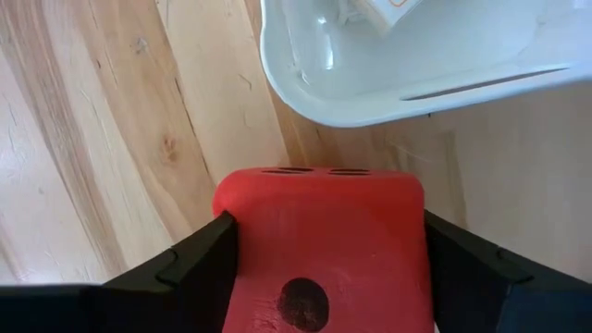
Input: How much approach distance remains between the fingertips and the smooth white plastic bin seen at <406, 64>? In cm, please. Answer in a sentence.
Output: Looking down the gripper's axis, the fingertips are behind the smooth white plastic bin seen at <406, 64> by 4.7 centimeters.
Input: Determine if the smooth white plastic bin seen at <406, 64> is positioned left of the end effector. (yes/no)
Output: no
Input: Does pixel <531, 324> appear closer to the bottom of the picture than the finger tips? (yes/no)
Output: Yes.
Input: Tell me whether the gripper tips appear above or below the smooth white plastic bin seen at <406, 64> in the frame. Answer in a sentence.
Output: In the frame, the gripper tips are below the smooth white plastic bin seen at <406, 64>.
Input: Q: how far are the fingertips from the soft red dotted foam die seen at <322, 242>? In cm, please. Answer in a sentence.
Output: The distance from the fingertips to the soft red dotted foam die seen at <322, 242> is 2.4 centimeters.
